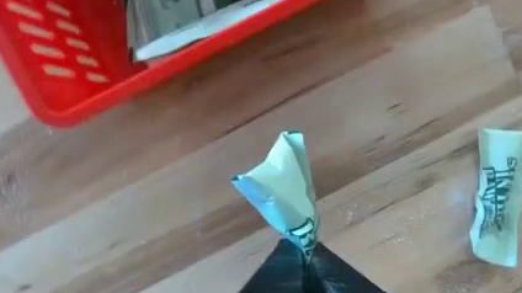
<question>The red basket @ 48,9: left or right of the hand?</question>
<answer>left</answer>
<question>The small wrapper @ 510,148: left or right of the hand?</question>
<answer>right</answer>
<question>I'd like to know the vertical offset, gripper frame, from my fingers' line to the red basket. [cm] Number only. Positive means down.</question>
<answer>-6.9</answer>
<question>Give the depth of the red basket relative to the camera. [cm] Number only.</question>
<answer>14.0</answer>
<question>What's the z-distance of the small wrapper @ 510,148 from the camera in cm? Number only.</question>
<answer>17.7</answer>
